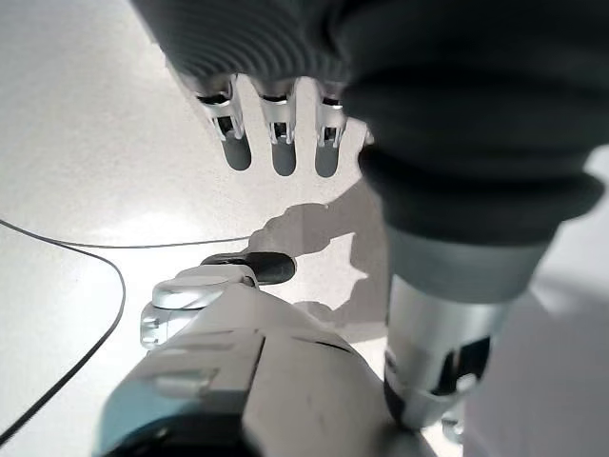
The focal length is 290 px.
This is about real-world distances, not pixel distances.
distance pixel x=147, y=186 to pixel x=70, y=173:
6 in
point-to-point distance pixel x=152, y=174–pixel x=43, y=127:
9 in
depth of pixel x=70, y=173:
23 in
pixel x=43, y=127 distance from viewpoint:
23 in
estimated depth of pixel x=147, y=186:
24 in
pixel x=296, y=208 range from camera:
25 in
